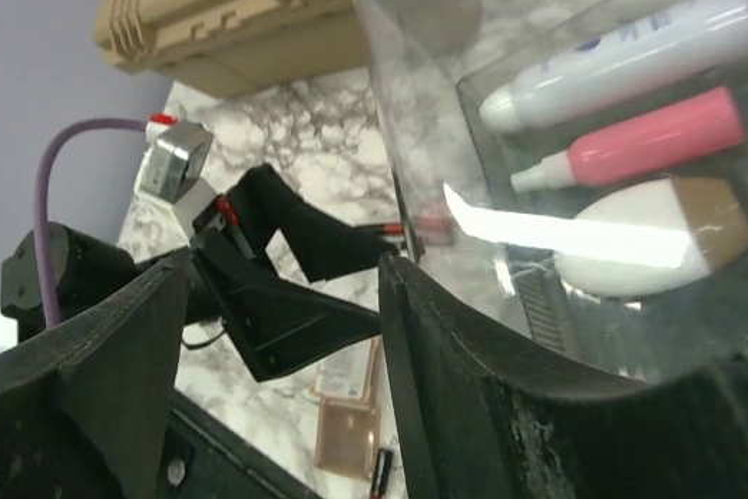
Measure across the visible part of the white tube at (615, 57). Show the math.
Actual size ≈ 4.1 cm
Edge pixels: (607, 34), (631, 98)
Size in the image = √((631 - 607)² + (98 - 34)²) = 68 px
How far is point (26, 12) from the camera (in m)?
0.821
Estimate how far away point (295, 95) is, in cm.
73.9
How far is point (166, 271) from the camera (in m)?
0.131
